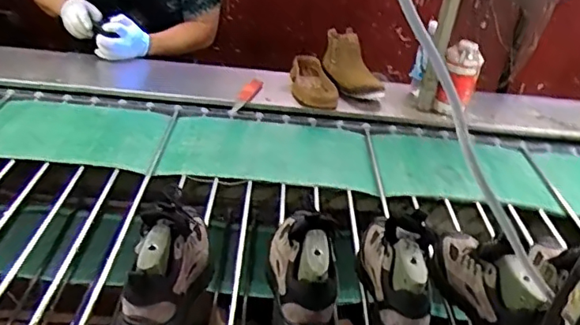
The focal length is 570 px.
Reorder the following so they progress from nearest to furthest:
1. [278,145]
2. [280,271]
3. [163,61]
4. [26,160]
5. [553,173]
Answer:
[280,271]
[26,160]
[278,145]
[553,173]
[163,61]

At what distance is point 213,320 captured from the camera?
4.698 ft

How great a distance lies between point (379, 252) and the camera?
0.92 metres

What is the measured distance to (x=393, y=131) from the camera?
63.50 inches

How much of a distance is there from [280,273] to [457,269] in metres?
0.31

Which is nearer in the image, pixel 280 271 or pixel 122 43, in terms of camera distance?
pixel 280 271

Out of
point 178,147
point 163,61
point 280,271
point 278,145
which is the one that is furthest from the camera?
point 163,61

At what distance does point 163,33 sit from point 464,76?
985 millimetres

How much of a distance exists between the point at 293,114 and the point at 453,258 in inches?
29.93

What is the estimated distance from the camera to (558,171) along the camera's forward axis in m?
1.66

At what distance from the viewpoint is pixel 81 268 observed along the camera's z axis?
149.4cm

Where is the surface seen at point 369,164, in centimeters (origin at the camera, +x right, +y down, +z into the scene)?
(21.2, 0.5, 151.5)

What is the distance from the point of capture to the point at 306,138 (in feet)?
5.11

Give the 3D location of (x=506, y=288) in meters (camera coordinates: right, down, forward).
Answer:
(0.322, 0.187, 0.842)

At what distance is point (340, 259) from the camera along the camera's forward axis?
58.61 inches

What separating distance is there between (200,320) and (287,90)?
29.00 inches

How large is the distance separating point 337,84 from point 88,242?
33.37 inches

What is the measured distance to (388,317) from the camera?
32.63 inches

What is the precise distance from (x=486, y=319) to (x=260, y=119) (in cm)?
84.4

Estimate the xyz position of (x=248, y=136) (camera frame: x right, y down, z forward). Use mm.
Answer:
(-109, -68, 1494)

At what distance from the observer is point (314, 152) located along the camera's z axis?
1.53 metres

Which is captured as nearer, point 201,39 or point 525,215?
point 525,215
